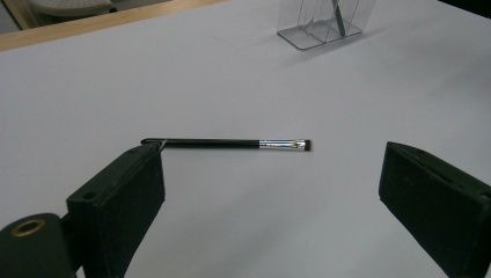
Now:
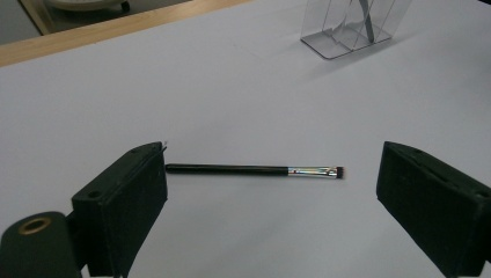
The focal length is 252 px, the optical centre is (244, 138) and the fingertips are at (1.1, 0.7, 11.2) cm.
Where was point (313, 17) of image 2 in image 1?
[287, 13]
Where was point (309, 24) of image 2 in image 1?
[285, 20]
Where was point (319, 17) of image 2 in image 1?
[293, 14]
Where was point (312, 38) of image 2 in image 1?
[287, 32]
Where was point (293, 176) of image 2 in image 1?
[265, 149]
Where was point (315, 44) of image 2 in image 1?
[290, 37]
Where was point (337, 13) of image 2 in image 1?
[310, 10]
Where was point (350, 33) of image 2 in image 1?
[322, 27]
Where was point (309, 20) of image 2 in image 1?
[284, 15]
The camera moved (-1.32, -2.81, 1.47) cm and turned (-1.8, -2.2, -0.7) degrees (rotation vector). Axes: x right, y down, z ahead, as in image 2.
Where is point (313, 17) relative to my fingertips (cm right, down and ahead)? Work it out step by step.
Same point in image 1: (287, 13)
Lens distortion: small
Corrected for the turn = (287, 13) rotated by (1.8, 2.2, 0.7) degrees = (299, 3)
Parallax in x = 299 - 313 = -14 px
Pixels from centre = 299 - 244 = 55 px
Depth = (focal length · move right - pixels from centre · move ahead) / parallax = (252 · (-1.32) - 55 · 1.47) / (-14) = (-332.64 - 80.85) / (-14) = -413.49 / (-14) = 29.5 cm
Right of the camera = (x - centre x) · depth / focal length = (313 - 244) · 29.5 / 252 = 8.1 cm
Down from the camera = (y - centre y) · depth / focal length = (17 - 138) · 29.5 / 252 = -14.2 cm
From the fingertips = (right, down, depth) - fingertips = (8.1, -14.2, 29.5) - (1.1, 0.7, 11.2) = (7.0, -14.9, 18.3) cm
If I closed now, would that point be between the fingertips? no
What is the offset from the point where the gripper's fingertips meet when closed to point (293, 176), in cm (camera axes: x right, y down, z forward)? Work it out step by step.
Same point in image 1: (265, 149)
Lens distortion: small
Corrected for the turn = (265, 149) rotated by (1.8, 2.2, 0.7) degrees = (275, 141)
Parallax in y = 141 - 176 = -35 px
Pixels from centre = 141 - 138 = 3 px
Depth = (focal length · move down - pixels from centre · move ahead) / parallax = (252 · (-2.81) - 3 · 1.47) / (-35) = (-708.12 - 4.41) / (-35) = -712.53 / (-35) = 20.4 cm
Right of the camera = (x - centre x) · depth / focal length = (293 - 244) · 20.4 / 252 = 4.0 cm
Down from the camera = (y - centre y) · depth / focal length = (176 - 138) · 20.4 / 252 = 3.1 cm
From the fingertips = (right, down, depth) - fingertips = (4.0, 3.1, 20.4) - (1.1, 0.7, 11.2) = (2.9, 2.4, 9.2) cm
If I closed now, would that point be between the fingertips? no
